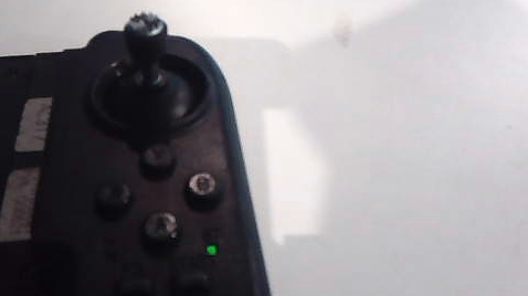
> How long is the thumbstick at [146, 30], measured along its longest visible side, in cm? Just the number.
1.7
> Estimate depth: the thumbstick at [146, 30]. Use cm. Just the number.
10.7
